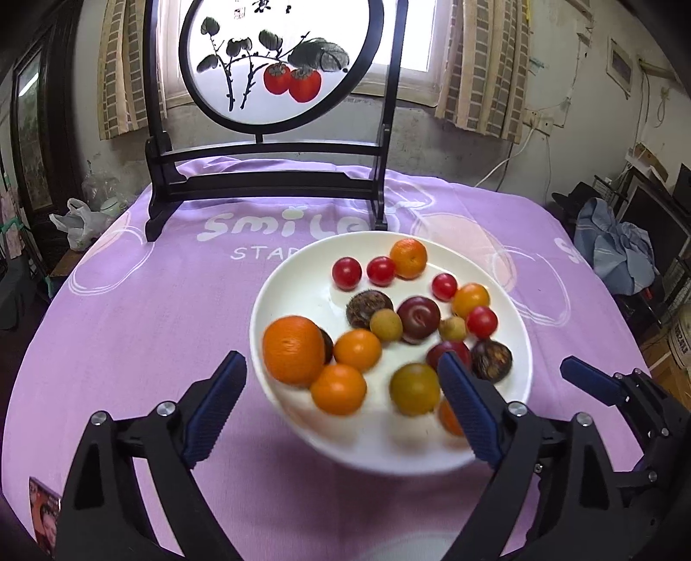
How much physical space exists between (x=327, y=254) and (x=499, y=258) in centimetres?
24.2

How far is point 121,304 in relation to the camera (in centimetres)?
22.9

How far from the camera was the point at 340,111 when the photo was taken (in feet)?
2.65

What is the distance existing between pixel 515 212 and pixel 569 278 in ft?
0.60

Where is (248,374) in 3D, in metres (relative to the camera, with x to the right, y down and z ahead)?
(-0.078, 0.076, 0.204)

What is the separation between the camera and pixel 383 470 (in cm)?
13.0

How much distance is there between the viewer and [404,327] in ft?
0.70

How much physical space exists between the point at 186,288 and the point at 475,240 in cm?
38.6

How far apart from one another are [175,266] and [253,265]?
105mm

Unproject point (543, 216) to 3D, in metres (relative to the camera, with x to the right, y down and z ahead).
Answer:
(0.444, -0.148, 0.445)

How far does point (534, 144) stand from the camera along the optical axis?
0.80 metres

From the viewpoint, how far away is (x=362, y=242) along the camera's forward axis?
0.30 metres

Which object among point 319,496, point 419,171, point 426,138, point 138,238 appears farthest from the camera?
point 419,171

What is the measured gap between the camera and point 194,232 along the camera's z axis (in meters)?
0.33

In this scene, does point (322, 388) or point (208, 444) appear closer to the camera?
point (208, 444)

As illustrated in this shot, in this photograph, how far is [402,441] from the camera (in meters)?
0.17

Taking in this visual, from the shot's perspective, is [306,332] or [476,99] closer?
[306,332]

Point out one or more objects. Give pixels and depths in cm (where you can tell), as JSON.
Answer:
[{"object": "large orange", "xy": [293, 350], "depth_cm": 16.1}, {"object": "white plastic bag", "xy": [75, 220]}, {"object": "black wooden stand", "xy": [268, 181], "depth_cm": 36.1}, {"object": "white plate", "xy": [281, 284], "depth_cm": 24.5}]
